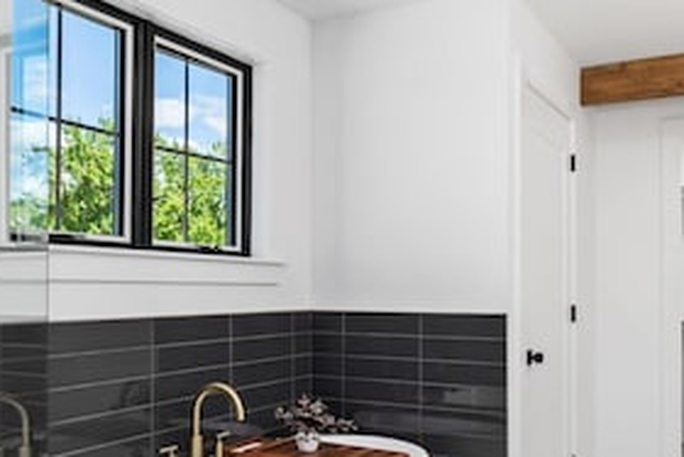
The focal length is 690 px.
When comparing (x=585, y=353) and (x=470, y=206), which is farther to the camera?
(x=585, y=353)

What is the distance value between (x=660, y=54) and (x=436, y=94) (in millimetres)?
1557

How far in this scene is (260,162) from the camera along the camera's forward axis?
10.3 feet

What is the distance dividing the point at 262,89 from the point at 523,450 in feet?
6.49

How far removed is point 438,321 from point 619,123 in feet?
6.55

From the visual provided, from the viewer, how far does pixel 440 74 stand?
3042 millimetres

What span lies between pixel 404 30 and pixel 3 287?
228 centimetres

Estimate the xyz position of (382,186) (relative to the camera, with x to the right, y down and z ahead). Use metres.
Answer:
(0.20, -0.18, 3.15)

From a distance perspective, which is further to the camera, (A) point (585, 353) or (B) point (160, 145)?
(A) point (585, 353)

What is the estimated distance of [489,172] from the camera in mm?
2866

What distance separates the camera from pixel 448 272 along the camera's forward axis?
2.95 meters

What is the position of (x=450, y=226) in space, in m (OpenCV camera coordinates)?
(0.48, 0.00, 2.95)

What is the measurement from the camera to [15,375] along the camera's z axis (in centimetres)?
138

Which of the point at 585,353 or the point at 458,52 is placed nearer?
the point at 458,52

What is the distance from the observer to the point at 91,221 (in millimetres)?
2514

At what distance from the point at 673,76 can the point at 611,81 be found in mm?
333

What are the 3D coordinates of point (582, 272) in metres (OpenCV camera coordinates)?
(1.39, 0.26, 3.81)

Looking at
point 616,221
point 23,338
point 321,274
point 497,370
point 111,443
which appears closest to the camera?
point 23,338

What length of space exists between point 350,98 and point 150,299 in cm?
135

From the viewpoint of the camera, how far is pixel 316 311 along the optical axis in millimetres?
3305

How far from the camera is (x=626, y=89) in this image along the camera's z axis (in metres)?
3.82

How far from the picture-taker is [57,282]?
2.25 meters

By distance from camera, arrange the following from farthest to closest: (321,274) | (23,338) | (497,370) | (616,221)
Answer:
(616,221), (321,274), (497,370), (23,338)
